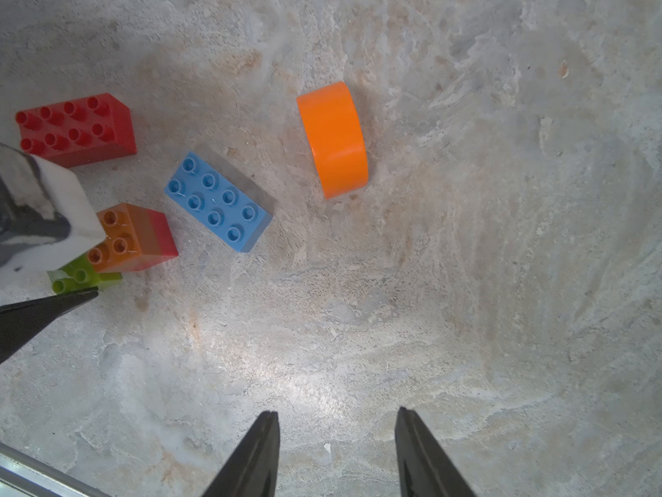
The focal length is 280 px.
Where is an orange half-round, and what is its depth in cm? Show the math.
Pixel: (327, 111)
Edge pixels: (310, 147), (361, 132)
Size in the image = √((361 − 310)² + (147 − 132)²) = 53 px
Actual size ≈ 3.2 cm
Distance from the camera = focal length × actual size / size in the image = 280 × 3.2 / 53 = 16.9 cm
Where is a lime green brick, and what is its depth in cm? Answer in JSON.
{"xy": [76, 276], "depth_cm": 18.8}
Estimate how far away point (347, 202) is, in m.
0.20
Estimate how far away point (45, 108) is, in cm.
18.7
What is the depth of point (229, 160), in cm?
20.6
